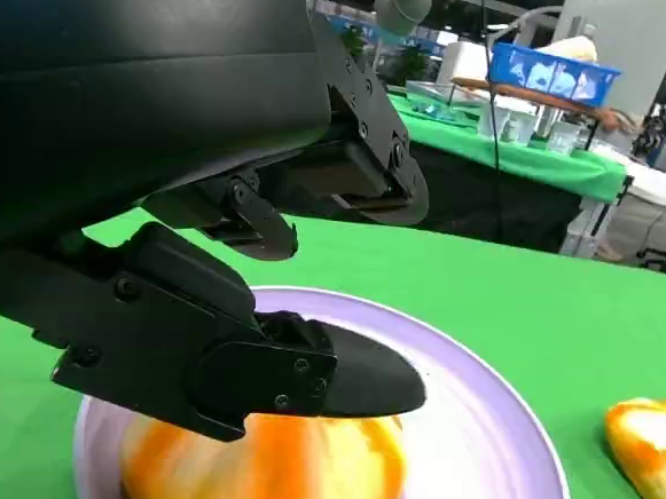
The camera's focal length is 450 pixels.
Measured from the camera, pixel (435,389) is 9.6 inches away.
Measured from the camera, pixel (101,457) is 5.9 inches away.
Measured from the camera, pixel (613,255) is 97.9 inches away.
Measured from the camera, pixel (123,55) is 2.2 inches away.
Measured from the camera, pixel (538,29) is 186.2 inches away.
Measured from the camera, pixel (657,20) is 40.0 inches away.
